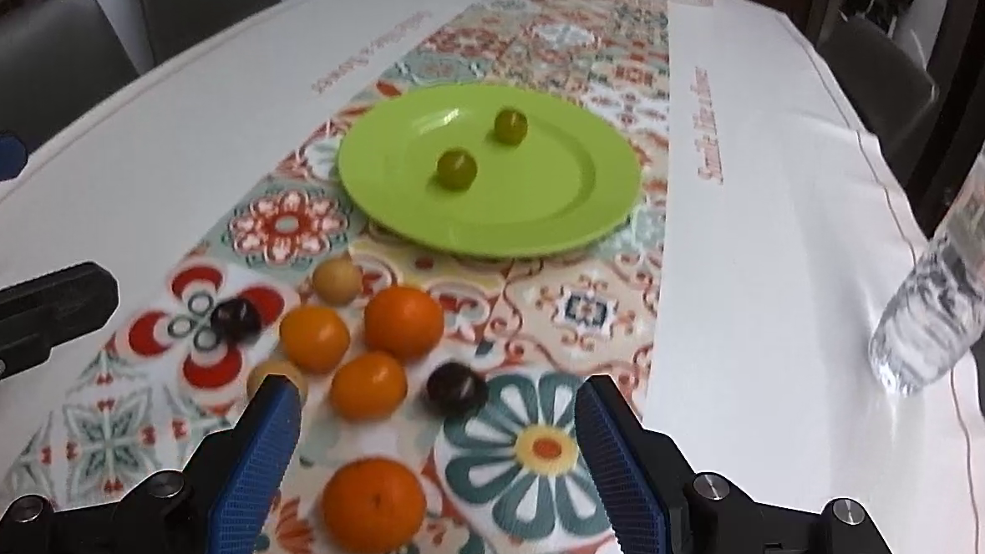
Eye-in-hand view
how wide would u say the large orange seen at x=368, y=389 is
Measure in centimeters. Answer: 3.6
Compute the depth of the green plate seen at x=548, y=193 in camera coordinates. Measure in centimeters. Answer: 35.2
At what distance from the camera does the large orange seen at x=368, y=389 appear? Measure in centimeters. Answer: 21.8
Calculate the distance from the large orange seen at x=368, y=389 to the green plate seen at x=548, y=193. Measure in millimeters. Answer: 197
